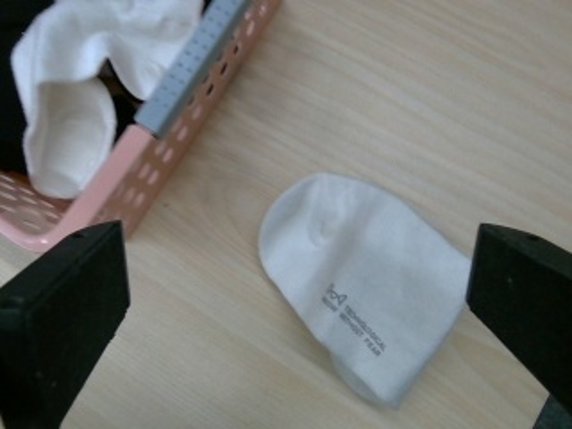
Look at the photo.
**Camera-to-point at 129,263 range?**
Roughly 8.9 inches.

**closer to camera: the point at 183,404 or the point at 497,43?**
The point at 183,404 is nearer.

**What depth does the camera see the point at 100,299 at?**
Estimated at 3.1 inches.

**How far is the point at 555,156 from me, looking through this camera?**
Approximately 9.4 inches.

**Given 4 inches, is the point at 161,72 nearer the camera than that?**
no

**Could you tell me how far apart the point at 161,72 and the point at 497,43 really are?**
About 8.1 inches.

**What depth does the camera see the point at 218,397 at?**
Depth: 8.5 inches.

